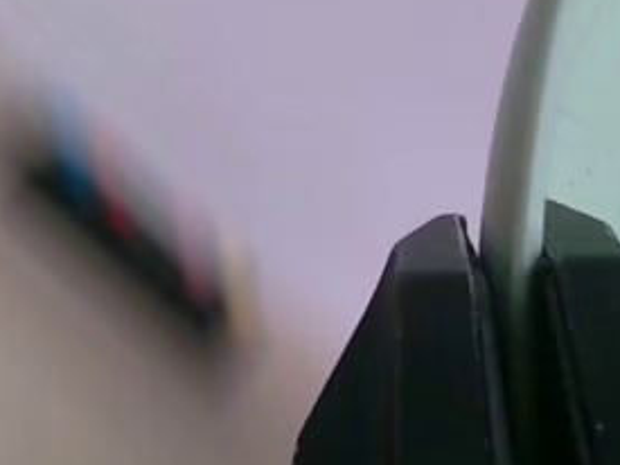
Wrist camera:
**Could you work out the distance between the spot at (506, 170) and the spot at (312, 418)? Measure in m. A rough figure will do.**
0.03 metres.

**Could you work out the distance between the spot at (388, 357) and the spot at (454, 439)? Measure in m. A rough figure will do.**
0.01 metres.

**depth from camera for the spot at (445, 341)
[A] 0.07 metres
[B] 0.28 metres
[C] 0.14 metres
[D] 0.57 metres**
[A]

